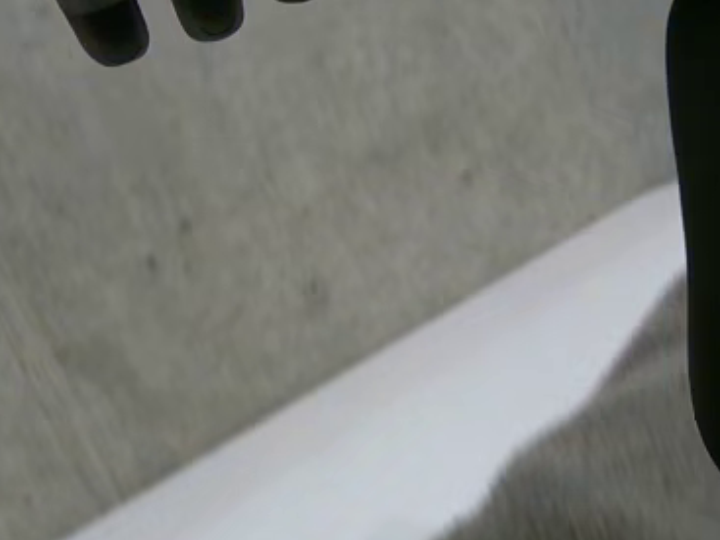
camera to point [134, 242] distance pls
60.4 cm
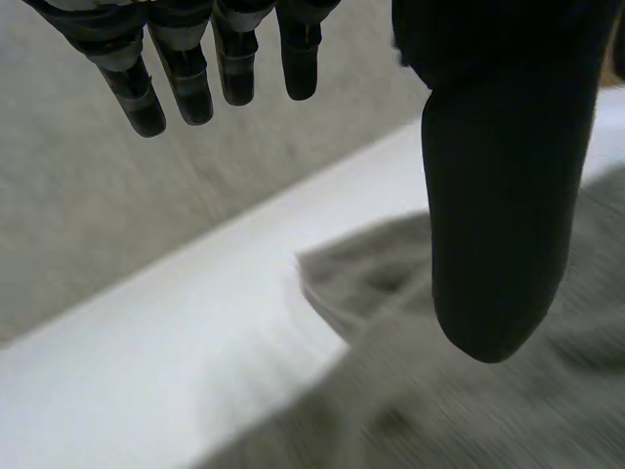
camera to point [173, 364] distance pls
39.8 cm
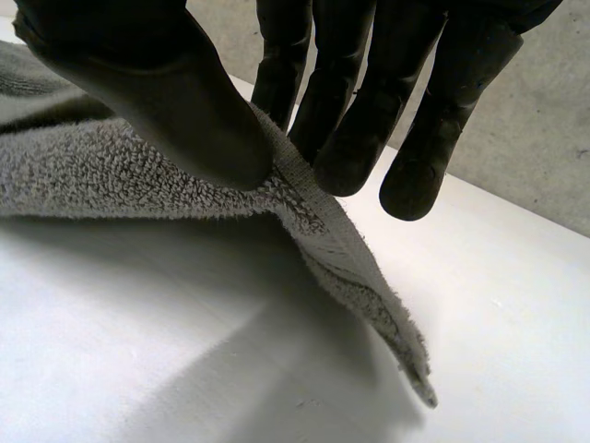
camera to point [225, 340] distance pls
18.3 cm
